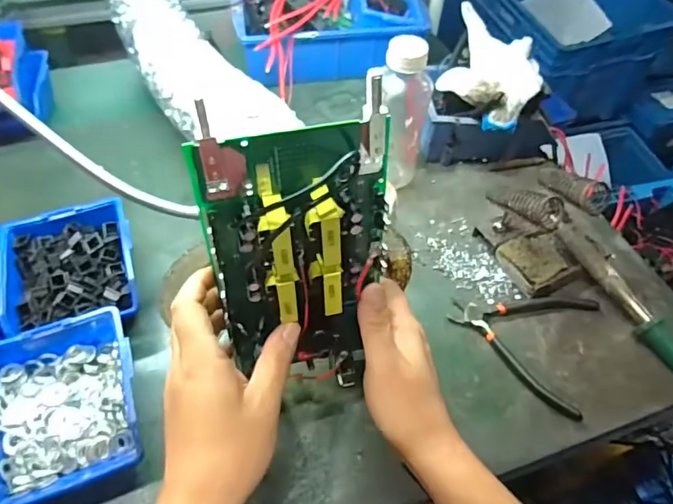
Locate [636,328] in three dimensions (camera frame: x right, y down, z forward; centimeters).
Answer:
(29.9, 7.6, 50.3)

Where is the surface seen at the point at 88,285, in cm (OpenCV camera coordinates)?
(-24.4, 3.3, 47.0)

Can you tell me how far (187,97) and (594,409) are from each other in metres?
0.552

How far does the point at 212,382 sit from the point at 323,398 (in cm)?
17.5

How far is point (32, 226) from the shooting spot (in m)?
0.496

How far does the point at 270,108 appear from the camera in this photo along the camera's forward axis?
0.530m

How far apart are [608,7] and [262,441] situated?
1801mm

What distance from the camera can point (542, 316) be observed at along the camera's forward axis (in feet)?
1.706

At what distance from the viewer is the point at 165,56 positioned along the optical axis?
0.652 meters

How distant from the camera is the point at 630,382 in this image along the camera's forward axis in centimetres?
49.0

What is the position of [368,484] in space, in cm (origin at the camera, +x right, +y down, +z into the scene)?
(2.7, 19.5, 41.6)

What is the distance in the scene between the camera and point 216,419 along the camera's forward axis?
300mm

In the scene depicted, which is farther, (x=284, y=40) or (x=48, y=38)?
(x=48, y=38)

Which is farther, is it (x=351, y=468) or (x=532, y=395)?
(x=532, y=395)

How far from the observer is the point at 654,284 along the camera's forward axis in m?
0.545

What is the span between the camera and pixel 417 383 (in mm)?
353

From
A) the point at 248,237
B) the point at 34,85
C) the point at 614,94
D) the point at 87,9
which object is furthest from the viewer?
the point at 614,94

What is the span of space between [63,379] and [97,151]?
1.287 feet

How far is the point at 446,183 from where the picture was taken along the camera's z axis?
63.6 centimetres

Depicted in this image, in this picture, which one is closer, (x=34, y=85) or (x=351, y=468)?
(x=351, y=468)

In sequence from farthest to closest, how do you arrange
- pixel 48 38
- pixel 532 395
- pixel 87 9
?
1. pixel 48 38
2. pixel 87 9
3. pixel 532 395

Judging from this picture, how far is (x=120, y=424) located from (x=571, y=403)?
401mm

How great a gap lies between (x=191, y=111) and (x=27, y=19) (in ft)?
2.741
